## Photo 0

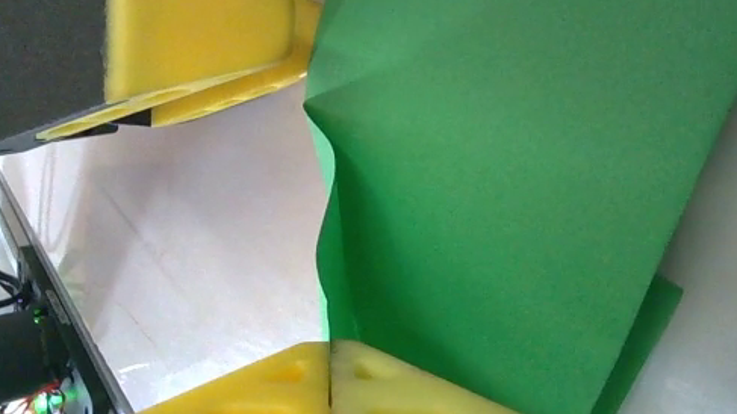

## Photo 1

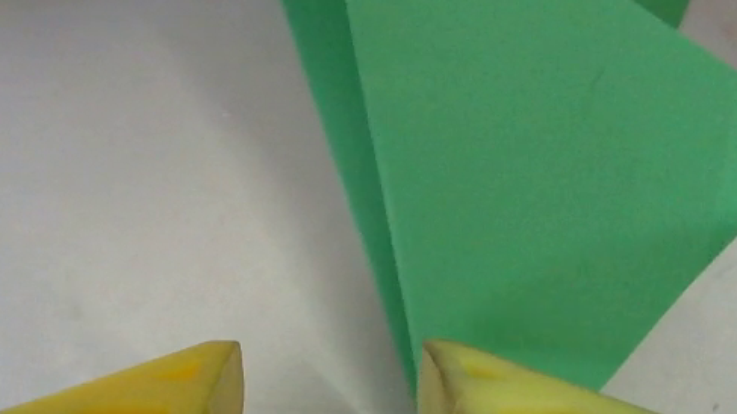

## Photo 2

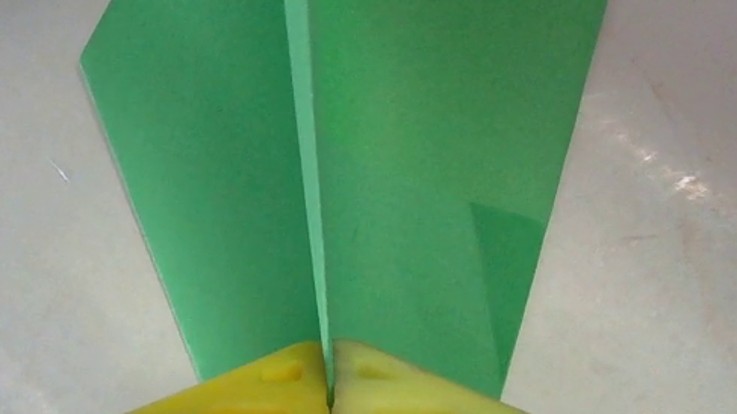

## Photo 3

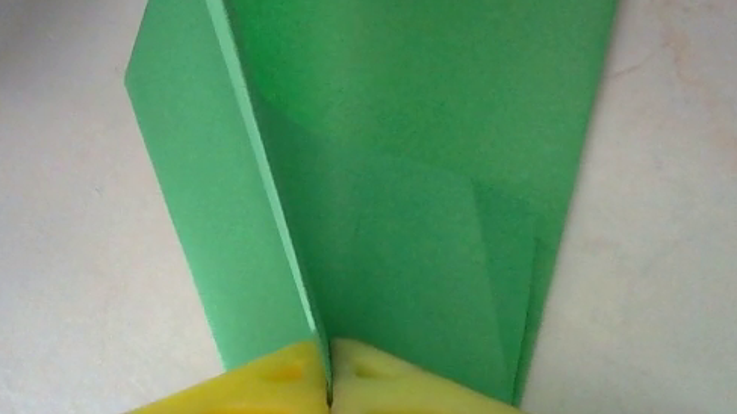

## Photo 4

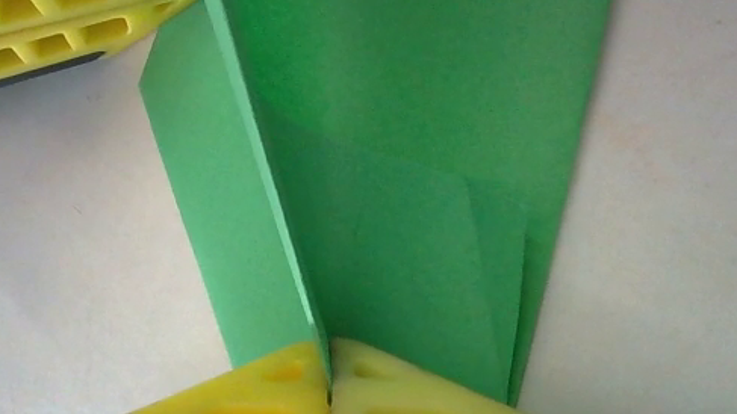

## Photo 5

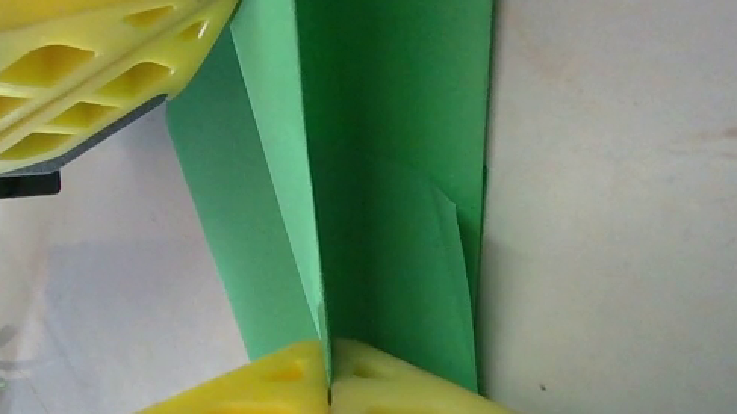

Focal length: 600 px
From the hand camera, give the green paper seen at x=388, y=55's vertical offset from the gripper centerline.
1.8 in up.
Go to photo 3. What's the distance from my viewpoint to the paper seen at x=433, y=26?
About 3.7 in.
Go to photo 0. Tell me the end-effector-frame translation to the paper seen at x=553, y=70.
1.7 in to the right / 1.4 in up / 1.7 in forward.
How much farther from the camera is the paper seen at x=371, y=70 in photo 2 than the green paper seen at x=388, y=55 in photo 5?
1.1 in.
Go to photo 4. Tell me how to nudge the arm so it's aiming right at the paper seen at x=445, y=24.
0.7 in to the right / 1.9 in up.
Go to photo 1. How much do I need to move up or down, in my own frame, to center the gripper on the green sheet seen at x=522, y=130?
0.7 in up.
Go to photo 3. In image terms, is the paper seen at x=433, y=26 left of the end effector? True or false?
False.
